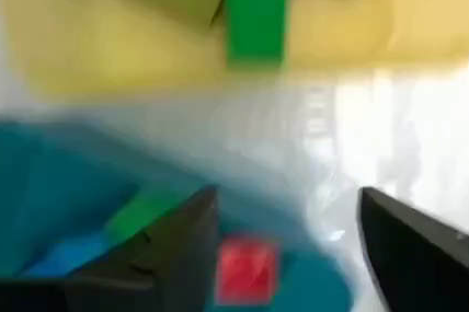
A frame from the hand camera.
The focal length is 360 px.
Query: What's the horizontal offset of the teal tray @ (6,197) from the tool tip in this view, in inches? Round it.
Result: 6 in to the left
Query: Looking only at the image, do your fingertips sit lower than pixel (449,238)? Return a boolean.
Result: false
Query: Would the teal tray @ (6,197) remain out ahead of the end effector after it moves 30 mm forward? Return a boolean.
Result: true
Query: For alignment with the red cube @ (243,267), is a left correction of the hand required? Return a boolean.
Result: true
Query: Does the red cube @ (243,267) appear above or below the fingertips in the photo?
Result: below
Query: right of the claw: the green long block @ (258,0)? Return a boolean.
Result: false
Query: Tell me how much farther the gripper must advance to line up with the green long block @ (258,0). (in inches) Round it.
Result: around 4 in
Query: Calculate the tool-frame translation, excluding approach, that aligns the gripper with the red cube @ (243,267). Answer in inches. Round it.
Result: 1 in to the left, 3 in down
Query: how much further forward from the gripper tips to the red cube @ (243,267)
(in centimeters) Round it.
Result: around 6 cm
